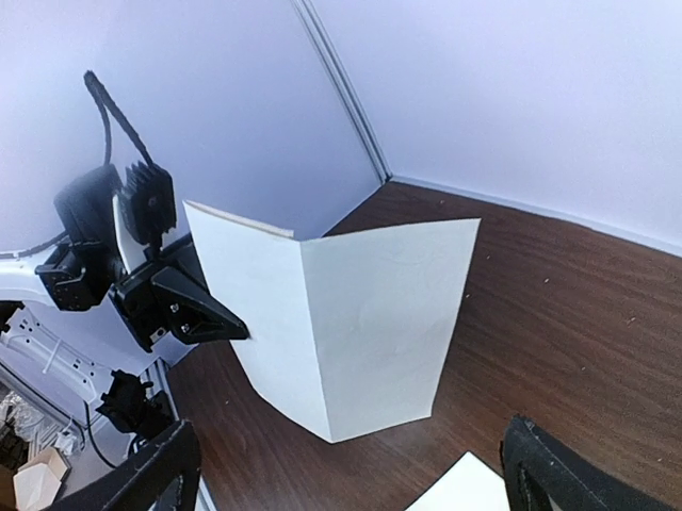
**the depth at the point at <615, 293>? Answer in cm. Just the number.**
40.0

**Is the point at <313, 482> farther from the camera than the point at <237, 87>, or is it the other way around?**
point at <237, 87>

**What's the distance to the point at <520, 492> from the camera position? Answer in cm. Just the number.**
7.7

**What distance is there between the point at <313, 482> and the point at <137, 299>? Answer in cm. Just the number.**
32.3

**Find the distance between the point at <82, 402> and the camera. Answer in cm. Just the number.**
63.0

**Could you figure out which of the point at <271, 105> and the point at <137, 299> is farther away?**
point at <271, 105>

